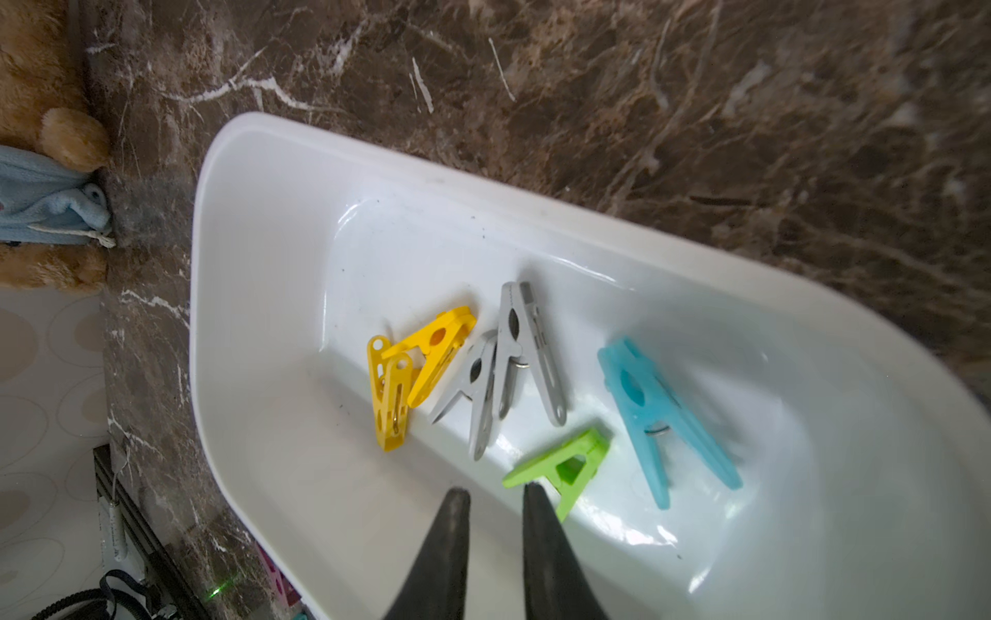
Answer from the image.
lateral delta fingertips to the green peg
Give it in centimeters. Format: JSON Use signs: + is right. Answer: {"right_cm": 3.0}
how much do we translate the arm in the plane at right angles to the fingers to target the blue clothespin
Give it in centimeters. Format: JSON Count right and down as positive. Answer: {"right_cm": 5.2, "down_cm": -0.7}
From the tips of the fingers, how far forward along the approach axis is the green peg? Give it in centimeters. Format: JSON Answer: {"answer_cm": 3.6}
